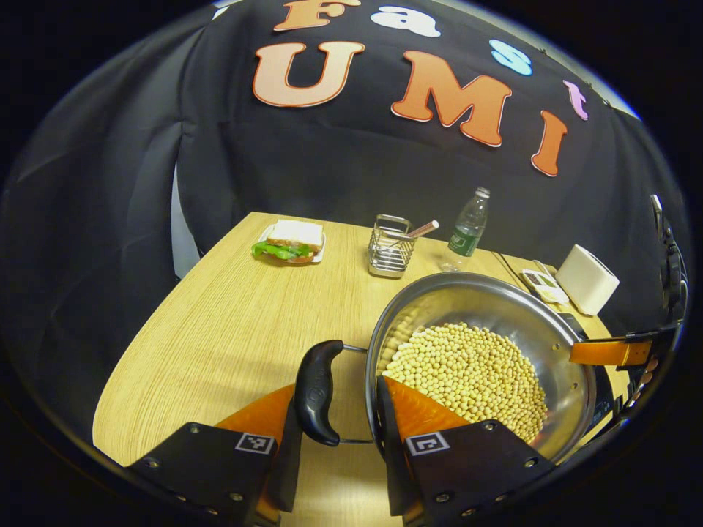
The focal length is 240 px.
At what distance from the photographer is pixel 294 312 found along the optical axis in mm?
320

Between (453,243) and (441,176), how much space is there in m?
0.292

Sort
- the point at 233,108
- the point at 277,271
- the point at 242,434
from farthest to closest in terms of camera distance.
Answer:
the point at 233,108
the point at 277,271
the point at 242,434

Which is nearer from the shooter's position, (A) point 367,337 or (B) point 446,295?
(B) point 446,295

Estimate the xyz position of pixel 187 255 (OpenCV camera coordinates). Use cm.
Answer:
(-58.6, -3.8, 69.4)

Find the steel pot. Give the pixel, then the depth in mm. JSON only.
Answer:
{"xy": [515, 314], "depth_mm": 234}

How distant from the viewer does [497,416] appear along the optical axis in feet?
0.490

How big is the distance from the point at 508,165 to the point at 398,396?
81.0cm

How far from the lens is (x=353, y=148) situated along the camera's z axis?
59.3 cm

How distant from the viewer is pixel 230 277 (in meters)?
0.349

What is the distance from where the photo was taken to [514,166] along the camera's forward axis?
572 millimetres

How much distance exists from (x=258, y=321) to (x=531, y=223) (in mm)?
931

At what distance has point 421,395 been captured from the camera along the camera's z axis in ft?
0.364

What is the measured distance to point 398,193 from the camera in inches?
26.36

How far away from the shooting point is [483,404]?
16.3cm

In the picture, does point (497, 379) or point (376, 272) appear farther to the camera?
point (376, 272)

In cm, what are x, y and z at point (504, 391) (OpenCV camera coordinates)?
(16.8, 15.4, 17.5)

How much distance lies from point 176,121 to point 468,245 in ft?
2.892
